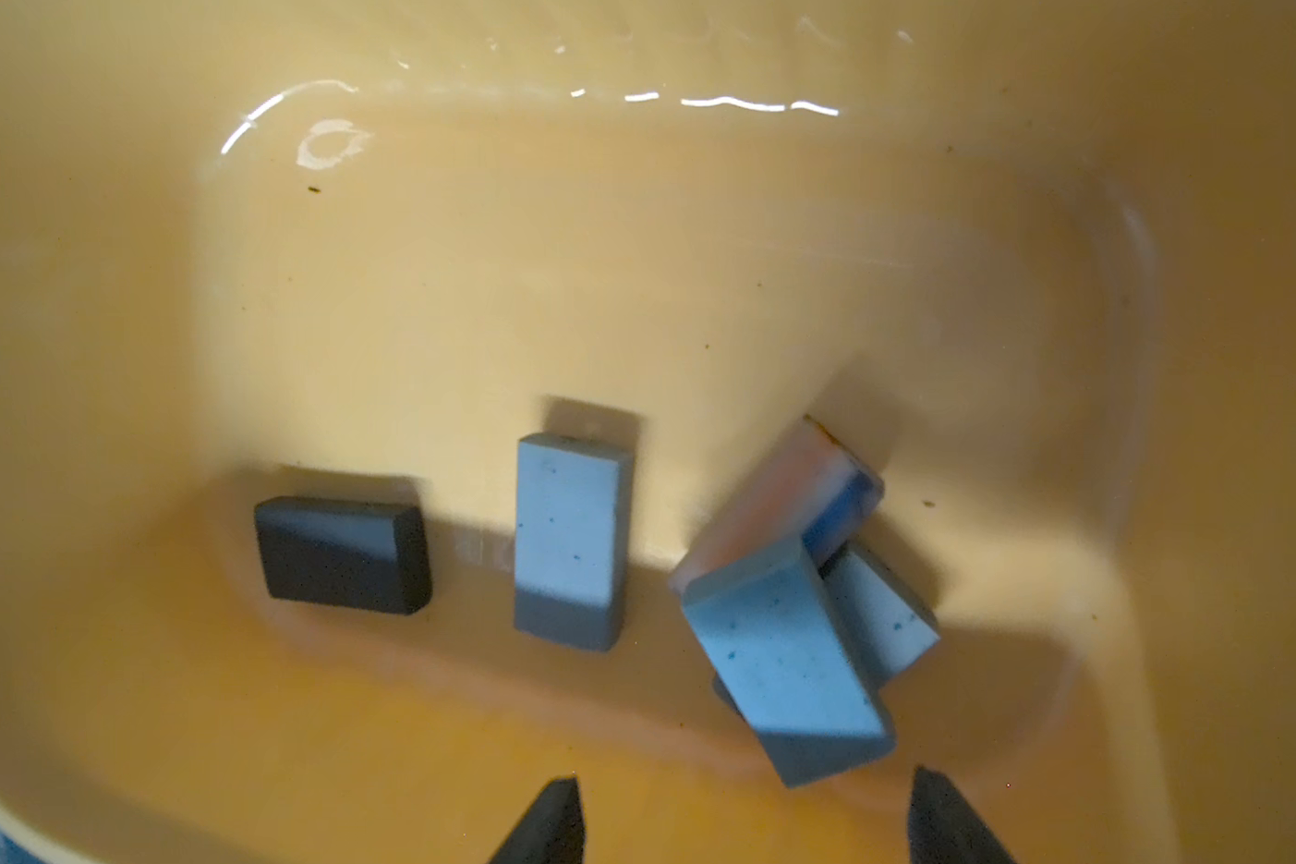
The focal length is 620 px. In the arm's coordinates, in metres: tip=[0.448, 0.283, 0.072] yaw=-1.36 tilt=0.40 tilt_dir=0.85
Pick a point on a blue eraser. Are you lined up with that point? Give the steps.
Blue eraser: pixel (570, 559)
Going straight down, the gripper lands at: (763, 709)
Offset right in the image ≈ -0.047 m
Offset up in the image ≈ 0.019 m
Image right, in the arm's axes = (cos(yaw), sin(yaw)) = (cos(-1.36), sin(-1.36)) = (0.209, -0.978)
Image up, in the arm's axes = (-sin(yaw), cos(yaw)) = (0.978, 0.209)
Move = offset right · image right + offset up · image up = -0.047 · (0.209, -0.978) + 0.019 · (0.978, 0.209) = (0.009, 0.050) m
Goal = tip + move = (0.448, 0.283) + (0.009, 0.050) = (0.457, 0.333) m
Length of the move = √(0.009² + 0.050²) = 0.051 m
Lined up (within 0.02 m)? 0.051 ≥ 0.02, so no
